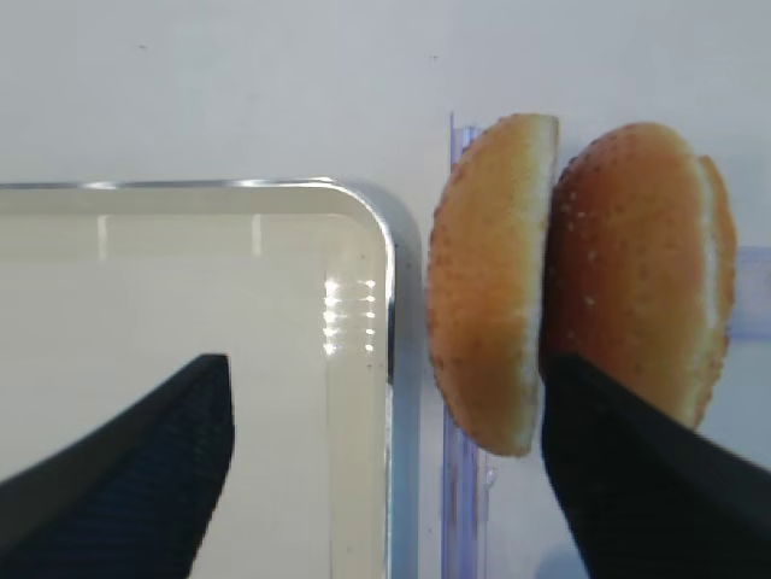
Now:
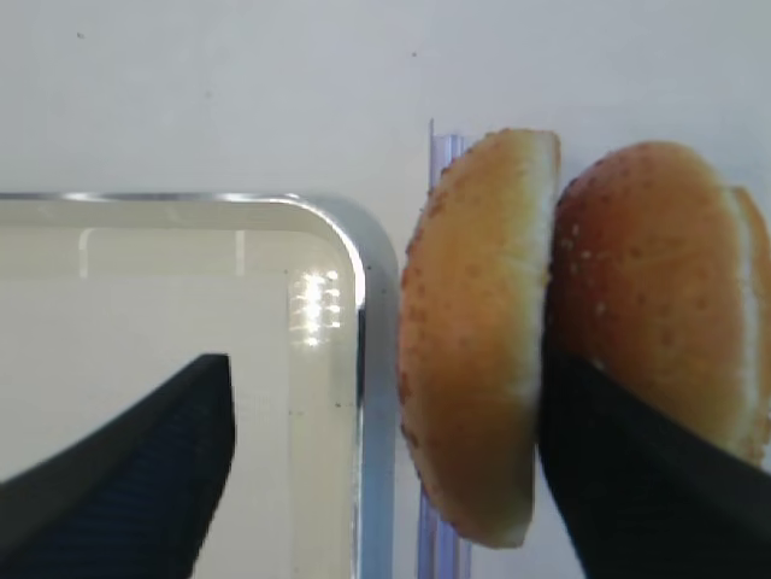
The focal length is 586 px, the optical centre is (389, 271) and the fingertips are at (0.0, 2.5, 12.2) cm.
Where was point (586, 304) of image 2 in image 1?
[580, 253]
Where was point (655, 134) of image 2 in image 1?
[643, 117]
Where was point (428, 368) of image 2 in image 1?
[452, 301]
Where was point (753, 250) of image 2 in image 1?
[713, 203]
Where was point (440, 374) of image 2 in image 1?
[461, 304]
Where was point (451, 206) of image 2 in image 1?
[470, 173]
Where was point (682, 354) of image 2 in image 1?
[655, 285]
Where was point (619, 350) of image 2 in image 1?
[606, 287]
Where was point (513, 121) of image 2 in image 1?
[522, 109]
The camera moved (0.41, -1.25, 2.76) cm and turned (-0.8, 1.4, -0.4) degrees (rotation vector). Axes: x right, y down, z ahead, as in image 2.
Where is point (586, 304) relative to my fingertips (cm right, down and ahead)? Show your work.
In image 1: (580, 253)
Lens distortion: small
Corrected for the turn = (580, 253) rotated by (0.8, -1.4, 0.4) degrees = (565, 246)
Disparity in y = 246 - 304 = -58 px
Pixels from centre = 246 - 271 = -25 px
Depth = (focal length * move down - pixels from centre * move ahead) / disparity = (586 * (-1.25) - (-25) * 2.76) / (-58) = (-732.5 - (-69)) / (-58) = -663.5 / (-58) = 11.4 cm
Right of the camera = (x - centre x) * depth / focal length = (586 - 389) * 11.4 / 586 = 3.8 cm
Down from the camera = (y - centre y) * depth / focal length = (304 - 271) * 11.4 / 586 = 0.6 cm
Offset = (right, down, depth) - fingertips = (3.8, 0.6, 11.4) - (0.0, 2.5, 12.2) = (3.8, -1.9, -0.8) cm
Between the fingers? no
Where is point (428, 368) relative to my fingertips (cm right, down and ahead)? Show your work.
In image 1: (452, 301)
Lens distortion: small
Corrected for the turn = (452, 301) rotated by (0.8, -1.4, 0.4) degrees = (437, 293)
Disparity in y = 293 - 368 = -75 px
Pixels from centre = 293 - 271 = 22 px
Depth = (focal length * move down - pixels from centre * move ahead) / disparity = (586 * (-1.25) - 22 * 2.76) / (-75) = (-732.5 - 60.72) / (-75) = -793.22 / (-75) = 10.6 cm
Right of the camera = (x - centre x) * depth / focal length = (428 - 389) * 10.6 / 586 = 0.7 cm
Down from the camera = (y - centre y) * depth / focal length = (368 - 271) * 10.6 / 586 = 1.8 cm
Offset = (right, down, depth) - fingertips = (0.7, 1.8, 10.6) - (0.0, 2.5, 12.2) = (0.7, -0.7, -1.6) cm
Between the fingers? maybe
